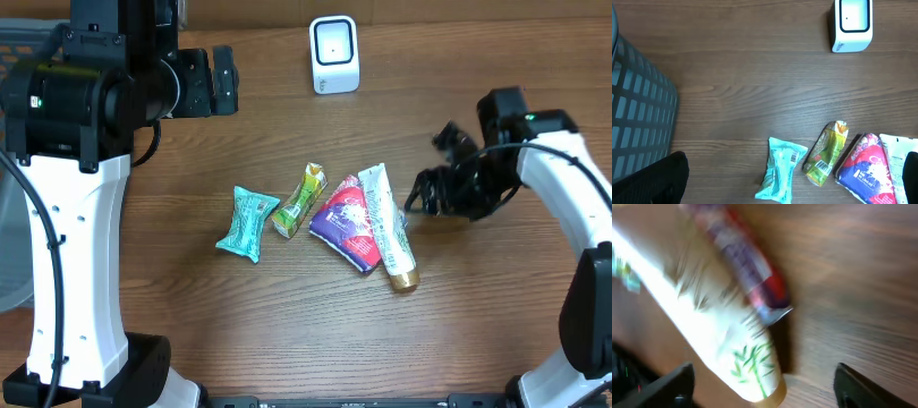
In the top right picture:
1. How wide does the green packet seen at <826, 161> measure?
(A) 2.4 inches
(B) 1.6 inches
(C) 3.6 inches
(D) 5.4 inches
(A)
2. The white scanner seen at <853, 22> — depth?
(A) 18.4 inches
(B) 30.8 inches
(C) 85.7 inches
(D) 51.3 inches
(A)
3. How far is it from the green packet seen at <826, 161> over to the teal packet seen at <778, 179>?
(A) 2.0 inches
(B) 8.1 inches
(C) 4.1 inches
(D) 16.2 inches
(C)
